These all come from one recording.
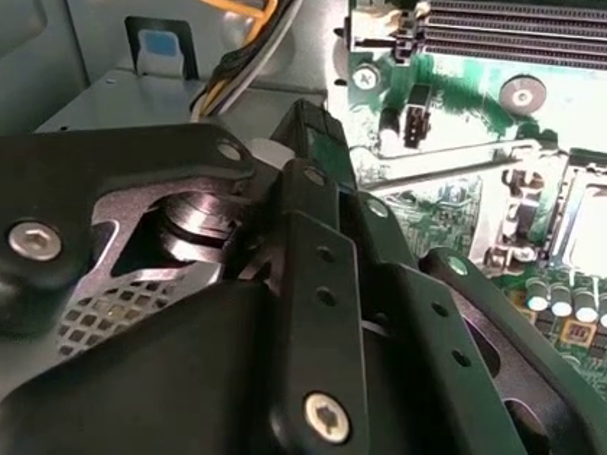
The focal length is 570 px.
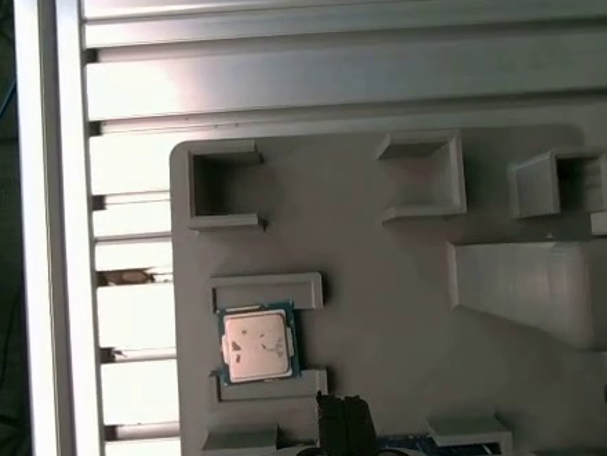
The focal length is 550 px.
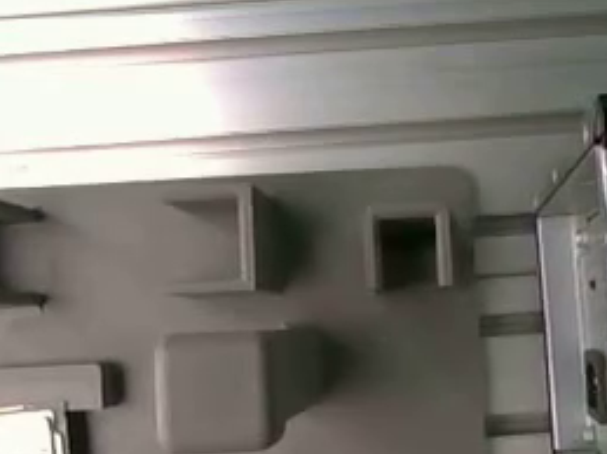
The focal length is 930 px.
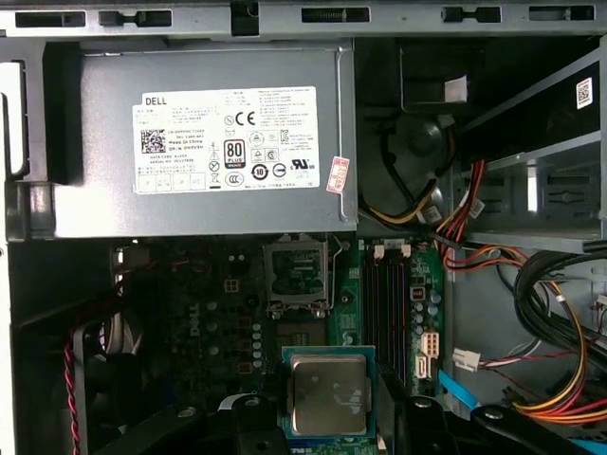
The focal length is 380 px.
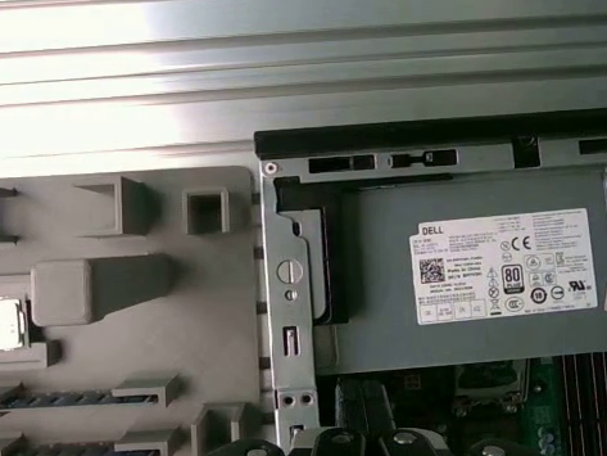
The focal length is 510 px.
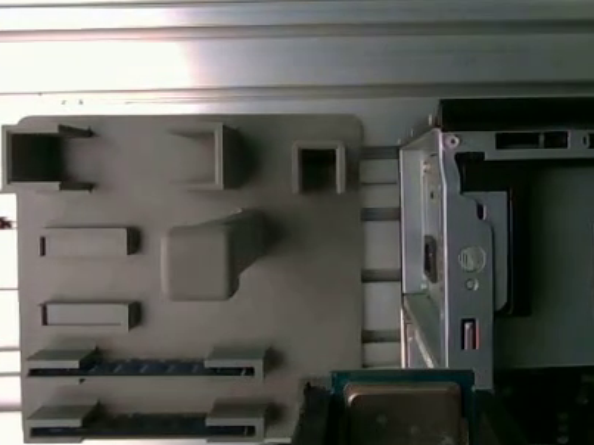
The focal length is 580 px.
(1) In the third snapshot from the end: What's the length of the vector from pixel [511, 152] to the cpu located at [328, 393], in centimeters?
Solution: Approximately 18.6cm.
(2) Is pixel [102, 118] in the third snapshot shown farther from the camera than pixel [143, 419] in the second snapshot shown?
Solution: Yes.
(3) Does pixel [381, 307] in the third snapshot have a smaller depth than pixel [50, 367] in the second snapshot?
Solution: No.
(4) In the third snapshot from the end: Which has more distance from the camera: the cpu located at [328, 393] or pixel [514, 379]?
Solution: Pixel [514, 379].
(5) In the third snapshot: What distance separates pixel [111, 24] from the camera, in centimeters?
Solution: Approximately 40.0cm.
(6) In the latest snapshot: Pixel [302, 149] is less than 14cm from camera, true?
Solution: No.
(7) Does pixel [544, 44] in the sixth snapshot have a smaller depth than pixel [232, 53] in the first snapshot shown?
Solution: No.
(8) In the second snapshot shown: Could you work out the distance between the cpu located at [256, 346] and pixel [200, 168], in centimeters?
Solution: Approximately 9.0cm.
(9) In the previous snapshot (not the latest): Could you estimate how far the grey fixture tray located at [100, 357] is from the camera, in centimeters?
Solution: Approximately 37.1cm.
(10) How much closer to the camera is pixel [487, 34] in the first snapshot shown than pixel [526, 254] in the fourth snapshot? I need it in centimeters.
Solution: 14.4cm.
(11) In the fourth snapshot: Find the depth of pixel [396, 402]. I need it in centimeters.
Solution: Approximately 11.2cm.
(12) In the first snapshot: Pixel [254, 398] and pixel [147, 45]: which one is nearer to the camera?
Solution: Pixel [254, 398].
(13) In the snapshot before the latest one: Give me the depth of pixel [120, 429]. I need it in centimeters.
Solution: Approximately 36.9cm.
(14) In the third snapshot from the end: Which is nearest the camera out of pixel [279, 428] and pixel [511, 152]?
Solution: Pixel [279, 428].
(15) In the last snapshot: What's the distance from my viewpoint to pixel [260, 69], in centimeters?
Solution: Approximately 37.6cm.
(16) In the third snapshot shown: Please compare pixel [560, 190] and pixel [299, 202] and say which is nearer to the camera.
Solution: Pixel [560, 190].
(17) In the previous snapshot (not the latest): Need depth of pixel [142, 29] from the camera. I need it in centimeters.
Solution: Approximately 38.3cm.
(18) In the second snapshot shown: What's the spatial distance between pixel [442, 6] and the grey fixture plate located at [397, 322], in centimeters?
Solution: Approximately 17.2cm.
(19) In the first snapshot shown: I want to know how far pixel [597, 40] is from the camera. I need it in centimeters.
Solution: Approximately 13.5cm.
